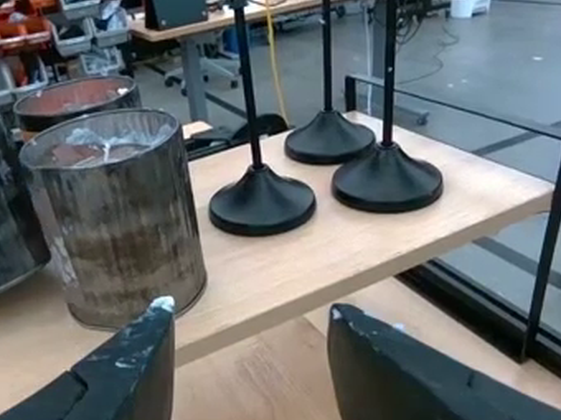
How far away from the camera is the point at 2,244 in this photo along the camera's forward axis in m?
0.24

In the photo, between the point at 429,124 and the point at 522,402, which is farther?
the point at 429,124

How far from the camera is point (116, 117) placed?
26.6cm

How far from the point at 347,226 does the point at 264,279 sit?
68 millimetres

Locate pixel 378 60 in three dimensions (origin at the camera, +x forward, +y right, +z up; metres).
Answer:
(3.126, 0.528, 0.833)

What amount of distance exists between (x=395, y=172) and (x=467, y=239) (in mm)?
58

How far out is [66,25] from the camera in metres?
2.11

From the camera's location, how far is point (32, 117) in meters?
0.28

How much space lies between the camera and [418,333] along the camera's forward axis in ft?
1.48

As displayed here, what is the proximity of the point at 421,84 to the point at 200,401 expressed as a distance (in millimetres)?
3504

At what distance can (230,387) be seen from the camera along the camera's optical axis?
0.41 metres

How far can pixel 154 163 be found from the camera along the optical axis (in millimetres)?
222

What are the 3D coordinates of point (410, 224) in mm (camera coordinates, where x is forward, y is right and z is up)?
(322, 73, -9)

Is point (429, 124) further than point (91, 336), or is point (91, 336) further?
point (429, 124)

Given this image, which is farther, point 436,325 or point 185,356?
point 436,325

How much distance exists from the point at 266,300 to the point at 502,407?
204mm

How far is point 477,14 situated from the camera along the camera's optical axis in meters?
4.85
